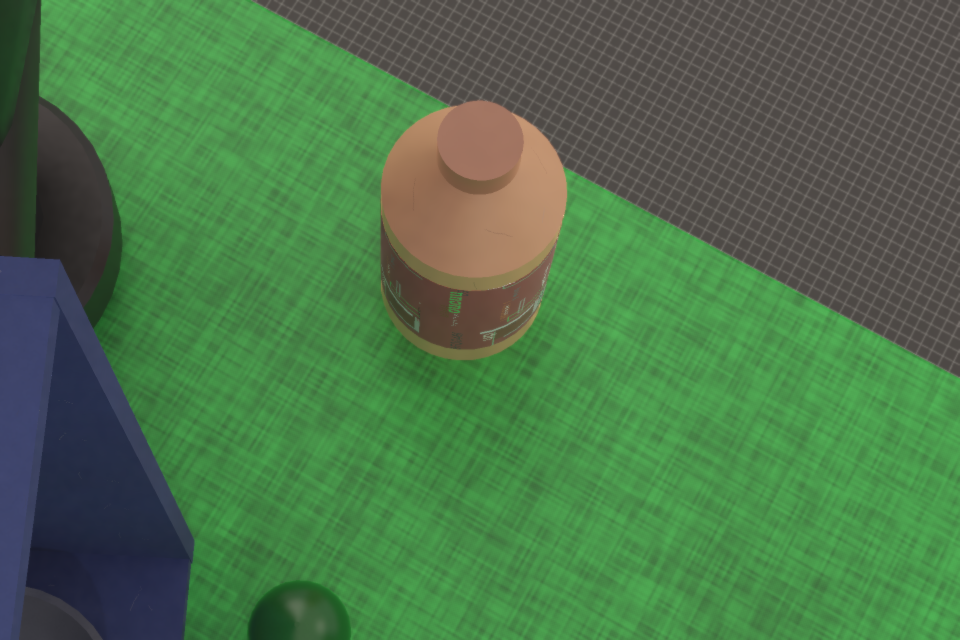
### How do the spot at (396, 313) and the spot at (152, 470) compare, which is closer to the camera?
The closer one is the spot at (152, 470).

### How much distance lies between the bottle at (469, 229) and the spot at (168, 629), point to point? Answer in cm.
20.1 centimetres

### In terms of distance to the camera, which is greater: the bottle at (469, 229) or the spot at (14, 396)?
It's the bottle at (469, 229).

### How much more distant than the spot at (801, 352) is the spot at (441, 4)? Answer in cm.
By about 72.5 centimetres.

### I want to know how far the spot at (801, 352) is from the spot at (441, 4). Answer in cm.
Close to 79.1 centimetres.

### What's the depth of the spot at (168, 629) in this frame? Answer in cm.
That's 71.7 centimetres.

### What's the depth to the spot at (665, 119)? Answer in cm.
Looks like 147.9 centimetres.

